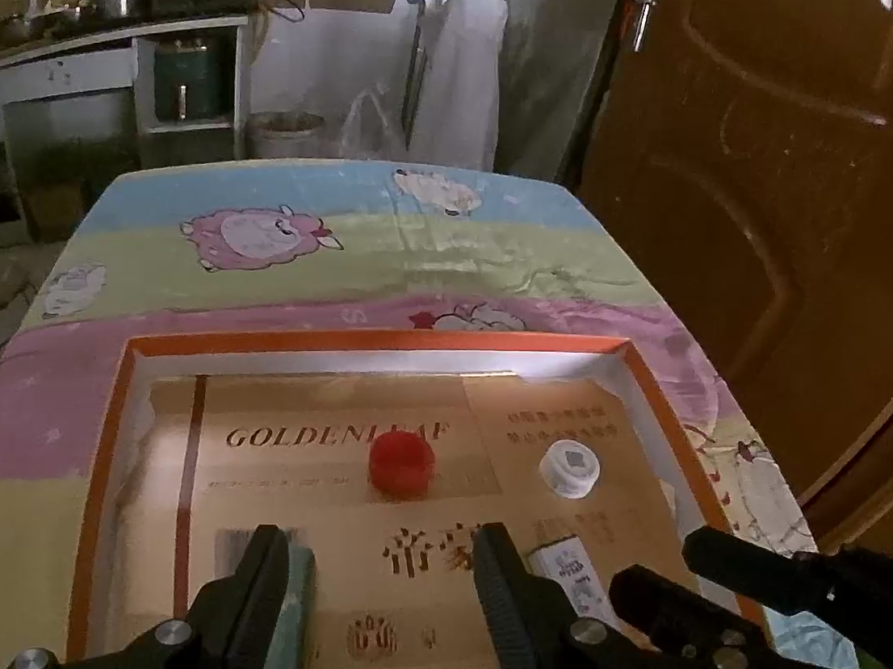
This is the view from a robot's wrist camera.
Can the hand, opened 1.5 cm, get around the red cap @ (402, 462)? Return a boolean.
False

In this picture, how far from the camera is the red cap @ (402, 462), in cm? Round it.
23

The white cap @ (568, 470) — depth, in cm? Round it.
23

